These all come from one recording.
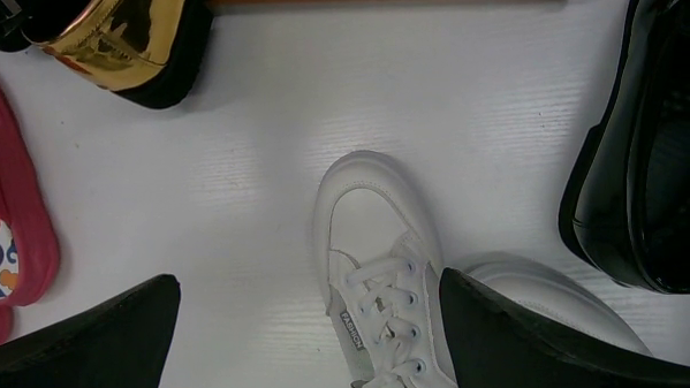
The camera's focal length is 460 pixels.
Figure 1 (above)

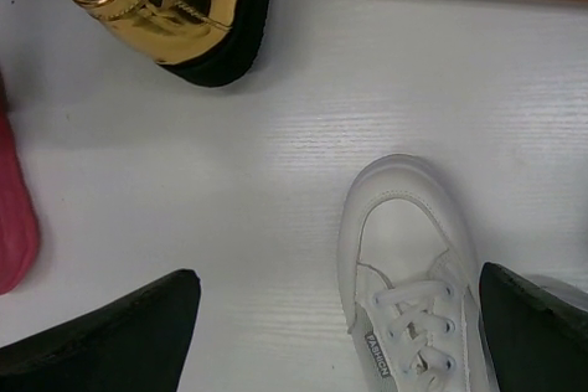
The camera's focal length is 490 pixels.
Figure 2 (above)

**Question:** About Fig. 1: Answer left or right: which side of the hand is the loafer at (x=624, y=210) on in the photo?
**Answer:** Right.

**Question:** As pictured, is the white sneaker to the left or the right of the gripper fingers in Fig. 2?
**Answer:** Right.

